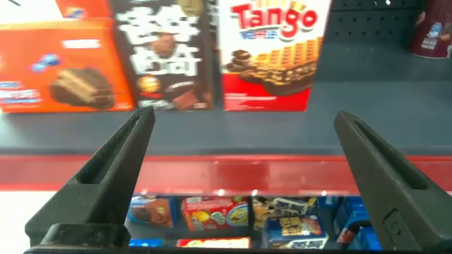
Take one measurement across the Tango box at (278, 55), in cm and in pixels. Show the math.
Real size ≈ 9.8 cm
Edges: (220, 55), (319, 55)
Apparent size = 319 − 220 = 99 px
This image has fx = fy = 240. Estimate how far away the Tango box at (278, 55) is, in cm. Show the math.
Distance from the camera = focal length × real size / apparent size = 240 × 9.8 / 99 = 23.8 cm
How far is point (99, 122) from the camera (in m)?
0.27
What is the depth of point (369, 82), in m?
0.33
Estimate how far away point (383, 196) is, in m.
0.08
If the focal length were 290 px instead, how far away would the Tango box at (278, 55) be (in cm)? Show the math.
Distance from the camera = focal length × real size / apparent size = 290 × 9.8 / 99 = 28.7 cm
